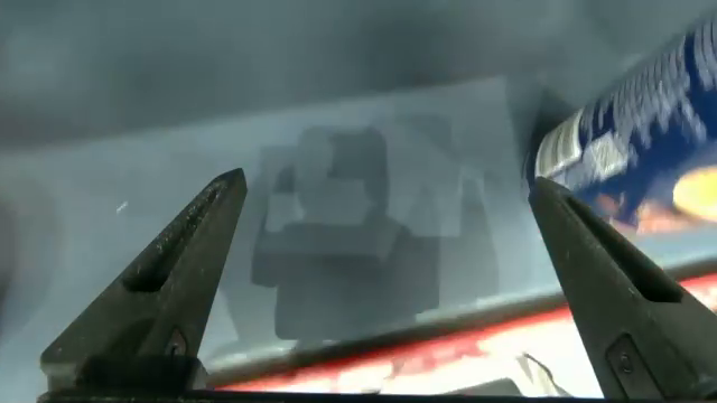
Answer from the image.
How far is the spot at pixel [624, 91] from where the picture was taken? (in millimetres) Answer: 125
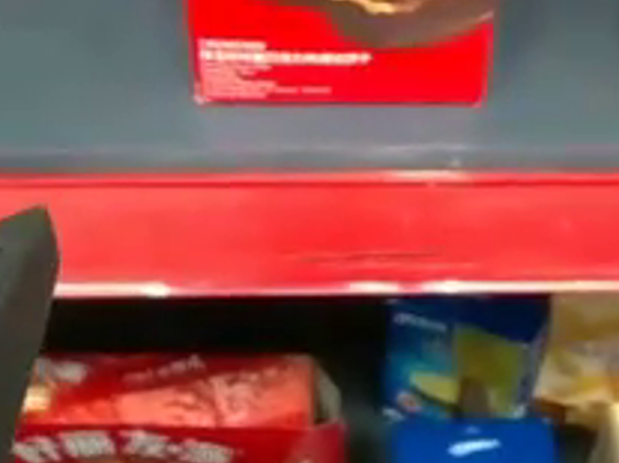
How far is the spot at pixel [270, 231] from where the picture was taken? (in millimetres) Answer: 290
